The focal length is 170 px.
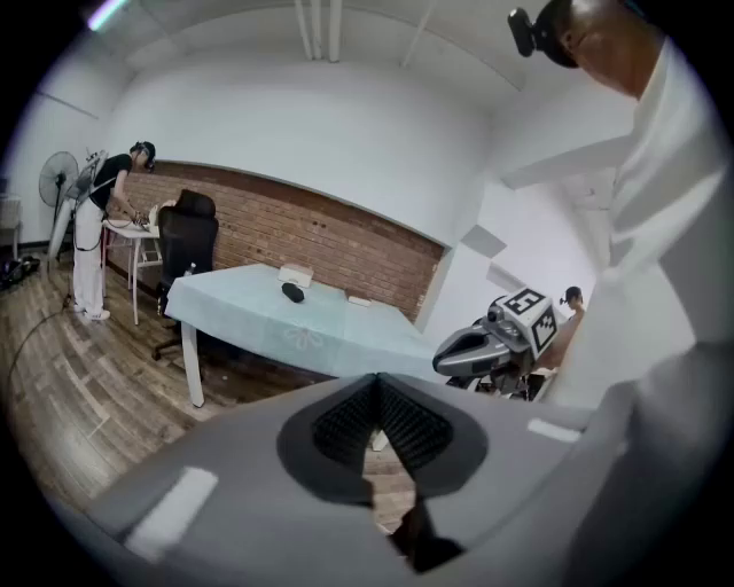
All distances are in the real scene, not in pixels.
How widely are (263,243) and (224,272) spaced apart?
59.3cm

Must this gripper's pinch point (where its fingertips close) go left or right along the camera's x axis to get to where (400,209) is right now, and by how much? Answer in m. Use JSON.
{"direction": "right", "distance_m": 0.225}

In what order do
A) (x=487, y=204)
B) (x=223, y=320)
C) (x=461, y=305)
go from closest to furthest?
(x=223, y=320) → (x=487, y=204) → (x=461, y=305)

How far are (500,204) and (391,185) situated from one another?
2.881ft

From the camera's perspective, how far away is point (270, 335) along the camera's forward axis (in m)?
0.548

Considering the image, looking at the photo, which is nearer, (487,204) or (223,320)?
(223,320)

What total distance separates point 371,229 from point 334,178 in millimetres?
473

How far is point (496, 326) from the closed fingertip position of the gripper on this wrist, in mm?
214

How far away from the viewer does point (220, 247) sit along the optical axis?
1.155m

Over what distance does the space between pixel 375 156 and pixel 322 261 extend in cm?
90.7

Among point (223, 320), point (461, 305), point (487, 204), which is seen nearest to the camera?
point (223, 320)

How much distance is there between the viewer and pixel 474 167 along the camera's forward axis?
1203 millimetres

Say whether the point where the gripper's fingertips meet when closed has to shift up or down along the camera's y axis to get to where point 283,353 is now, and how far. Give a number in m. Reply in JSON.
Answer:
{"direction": "down", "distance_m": 0.167}

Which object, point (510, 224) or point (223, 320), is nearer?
point (223, 320)

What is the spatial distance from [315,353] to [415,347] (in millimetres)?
426

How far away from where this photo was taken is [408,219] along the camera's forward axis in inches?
48.14

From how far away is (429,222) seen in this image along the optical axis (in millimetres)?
1252

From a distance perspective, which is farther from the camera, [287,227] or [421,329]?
[421,329]

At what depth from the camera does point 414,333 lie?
3.132 ft

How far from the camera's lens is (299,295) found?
2.465ft

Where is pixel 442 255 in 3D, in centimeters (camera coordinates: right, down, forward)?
(63.9, -32.9, 143.6)

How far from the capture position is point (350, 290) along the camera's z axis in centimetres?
124.4

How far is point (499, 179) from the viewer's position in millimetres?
1052

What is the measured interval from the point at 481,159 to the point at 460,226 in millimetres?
736

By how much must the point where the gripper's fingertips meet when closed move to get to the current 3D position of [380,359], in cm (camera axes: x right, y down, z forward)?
(3.3, 19.8, 51.2)

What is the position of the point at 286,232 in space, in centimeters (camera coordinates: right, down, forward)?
(-64.7, -47.0, 123.1)

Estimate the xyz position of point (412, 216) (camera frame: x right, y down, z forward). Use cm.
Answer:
(32.4, -57.8, 122.4)
